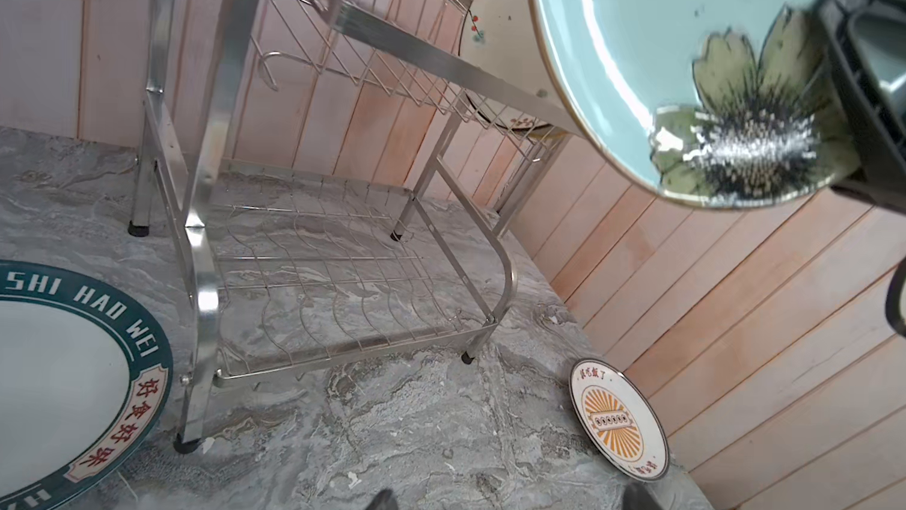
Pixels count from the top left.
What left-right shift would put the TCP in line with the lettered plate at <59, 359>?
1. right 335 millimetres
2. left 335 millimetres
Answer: 2
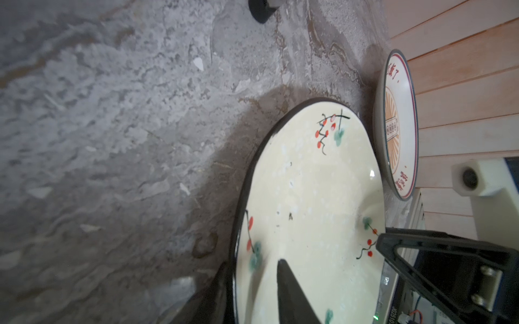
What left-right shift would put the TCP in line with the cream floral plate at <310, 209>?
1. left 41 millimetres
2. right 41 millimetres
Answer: 2
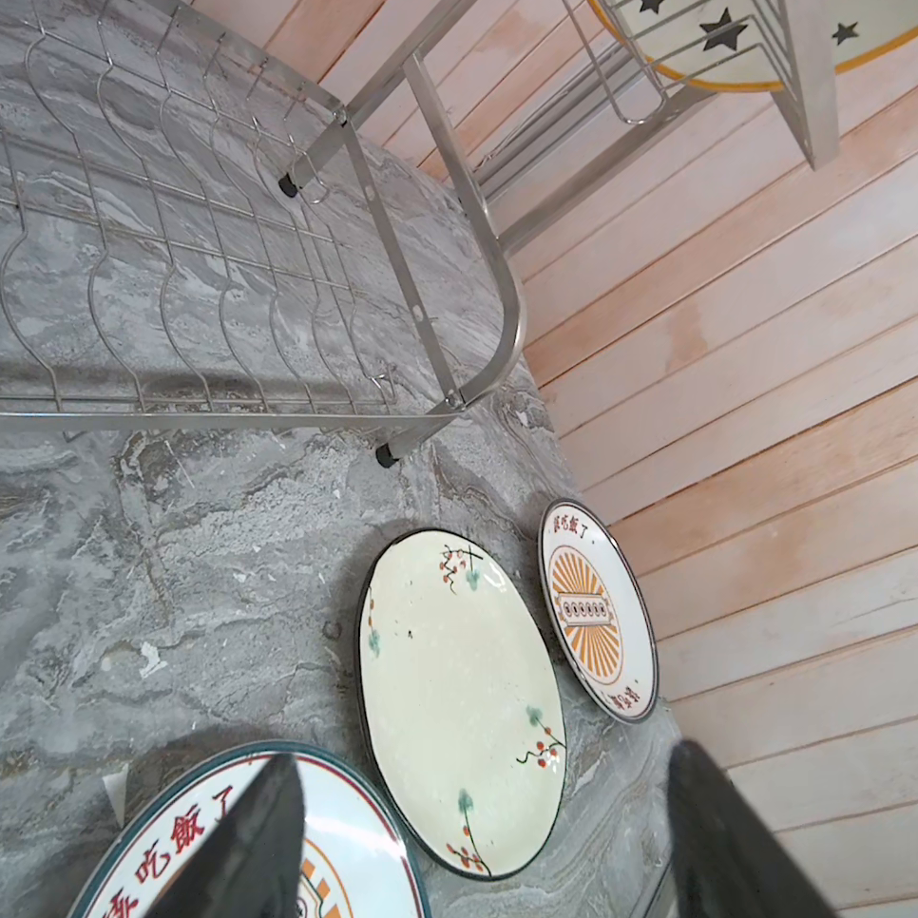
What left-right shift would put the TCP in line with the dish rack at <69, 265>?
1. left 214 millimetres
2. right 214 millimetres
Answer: 1
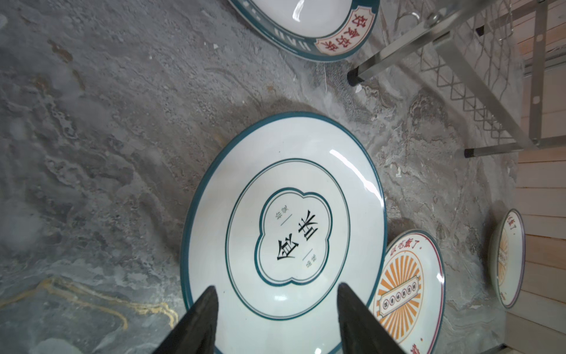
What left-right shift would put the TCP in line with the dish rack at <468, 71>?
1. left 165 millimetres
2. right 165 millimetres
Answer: 2
